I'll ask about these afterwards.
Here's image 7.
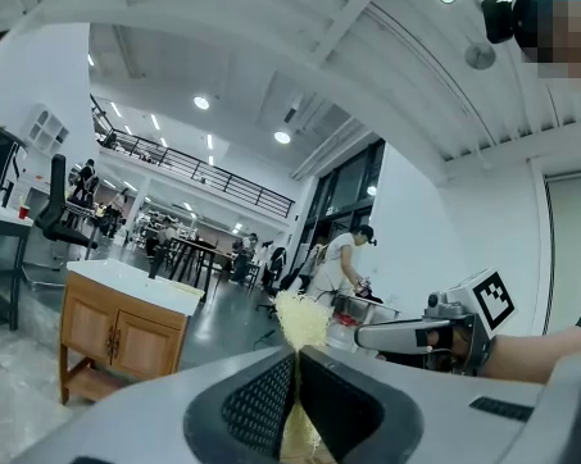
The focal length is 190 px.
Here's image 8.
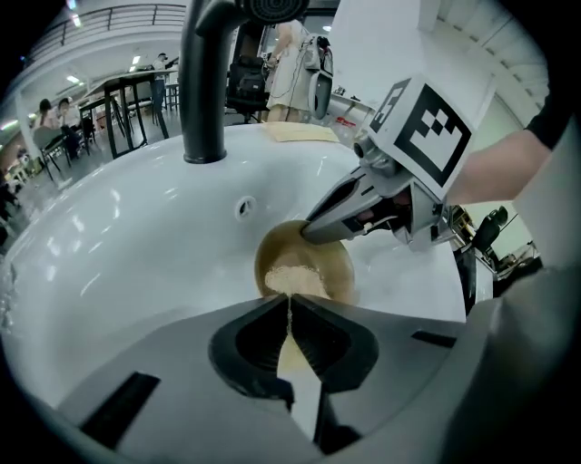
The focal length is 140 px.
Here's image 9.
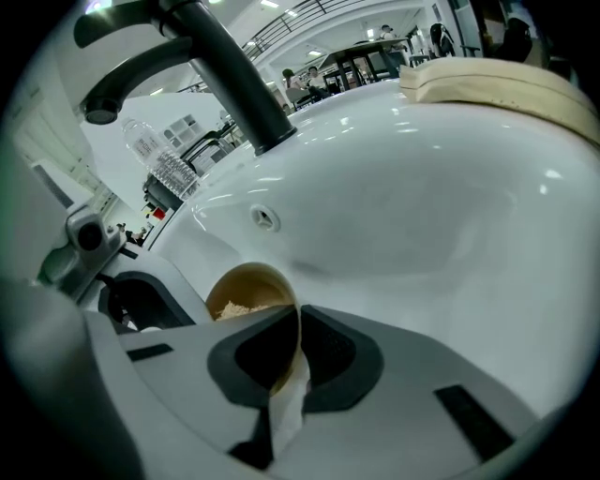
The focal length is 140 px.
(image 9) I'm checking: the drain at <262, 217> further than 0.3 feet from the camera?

yes

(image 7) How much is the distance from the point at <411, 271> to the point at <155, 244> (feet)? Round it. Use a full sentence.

Measured in 3D, the distance from the point at <411, 271> to the point at <155, 244> is 17 feet.

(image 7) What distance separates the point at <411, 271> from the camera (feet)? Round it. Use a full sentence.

The z-distance from the camera to the point at <411, 271> is 7 feet.

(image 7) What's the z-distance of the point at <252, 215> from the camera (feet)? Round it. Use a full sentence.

Seen from the camera, the point at <252, 215> lies at a depth of 23 feet.

